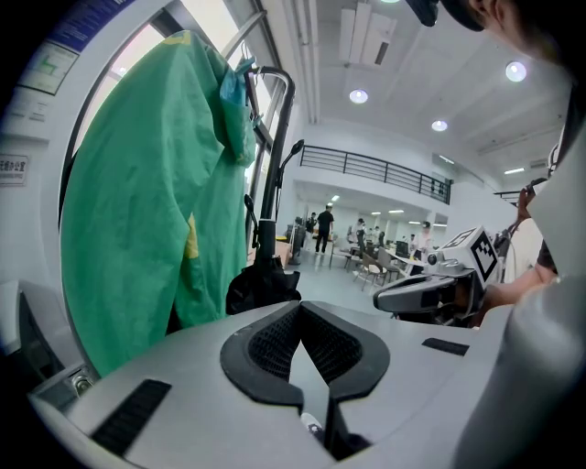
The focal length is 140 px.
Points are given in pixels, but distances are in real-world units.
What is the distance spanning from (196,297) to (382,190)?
546.6cm

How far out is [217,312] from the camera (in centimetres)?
28.7

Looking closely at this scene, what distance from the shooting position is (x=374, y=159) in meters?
4.17

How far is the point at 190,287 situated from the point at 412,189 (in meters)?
6.16

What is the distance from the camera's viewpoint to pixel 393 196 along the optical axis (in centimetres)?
424.0

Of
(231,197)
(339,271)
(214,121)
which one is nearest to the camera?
(214,121)

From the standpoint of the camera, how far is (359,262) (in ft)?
12.38

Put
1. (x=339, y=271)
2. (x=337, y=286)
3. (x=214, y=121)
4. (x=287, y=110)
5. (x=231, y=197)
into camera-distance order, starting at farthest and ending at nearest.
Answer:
(x=339, y=271)
(x=337, y=286)
(x=231, y=197)
(x=287, y=110)
(x=214, y=121)

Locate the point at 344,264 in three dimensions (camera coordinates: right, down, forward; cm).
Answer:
(150.1, 92.0, 407.1)

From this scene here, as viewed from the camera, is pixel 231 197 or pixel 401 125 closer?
pixel 231 197

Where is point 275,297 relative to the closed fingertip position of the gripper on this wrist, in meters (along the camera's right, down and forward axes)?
(-0.043, 0.053, 0.111)

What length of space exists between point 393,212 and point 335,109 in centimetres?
435.4

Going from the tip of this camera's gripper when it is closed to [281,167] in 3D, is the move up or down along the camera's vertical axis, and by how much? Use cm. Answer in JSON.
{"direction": "up", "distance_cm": 19.4}

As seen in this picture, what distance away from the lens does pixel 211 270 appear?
0.910ft

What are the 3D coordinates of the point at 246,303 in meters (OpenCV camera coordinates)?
(-0.085, 0.120, 0.217)

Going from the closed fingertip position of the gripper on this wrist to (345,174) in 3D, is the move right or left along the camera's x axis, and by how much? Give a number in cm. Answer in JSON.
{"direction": "right", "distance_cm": 171.8}

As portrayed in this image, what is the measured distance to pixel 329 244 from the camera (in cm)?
443.9

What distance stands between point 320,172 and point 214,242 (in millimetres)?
4879

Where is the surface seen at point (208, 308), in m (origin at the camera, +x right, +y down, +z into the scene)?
(-0.164, 0.139, 0.216)

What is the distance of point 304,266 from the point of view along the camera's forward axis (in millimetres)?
3354

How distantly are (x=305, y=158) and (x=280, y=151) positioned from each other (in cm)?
501.3

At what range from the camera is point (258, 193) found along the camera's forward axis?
3.02m

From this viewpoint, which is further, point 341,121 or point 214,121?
point 341,121

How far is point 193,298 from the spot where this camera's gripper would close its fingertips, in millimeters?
199

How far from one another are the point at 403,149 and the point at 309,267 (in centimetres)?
539.5

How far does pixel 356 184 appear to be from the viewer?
4.42 metres
